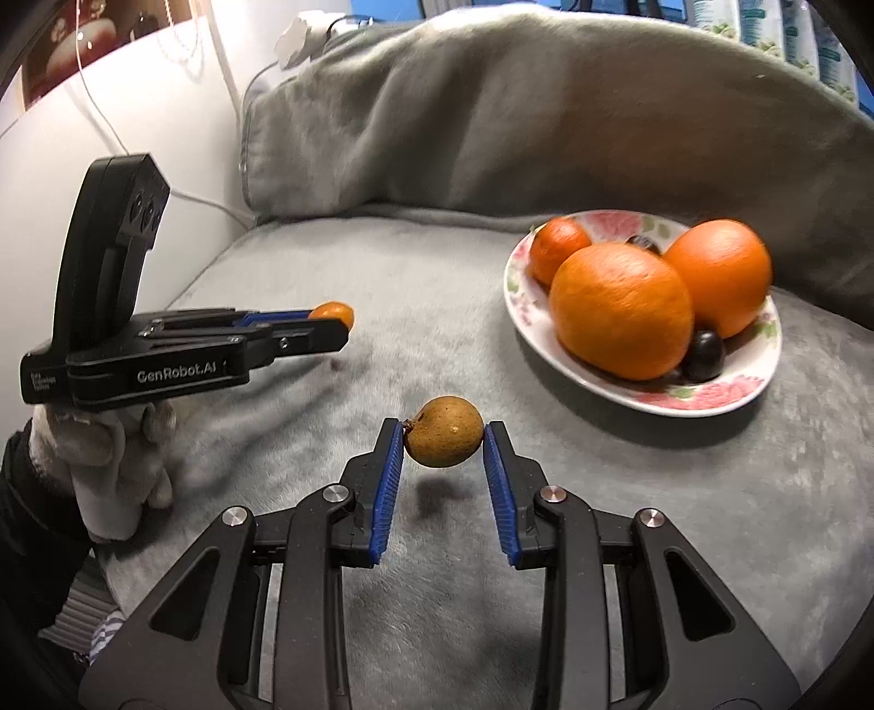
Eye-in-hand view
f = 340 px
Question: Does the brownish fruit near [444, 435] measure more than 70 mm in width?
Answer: no

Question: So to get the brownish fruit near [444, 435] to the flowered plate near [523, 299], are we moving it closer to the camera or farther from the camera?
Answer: farther

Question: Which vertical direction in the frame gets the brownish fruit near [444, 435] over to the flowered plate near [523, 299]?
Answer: up

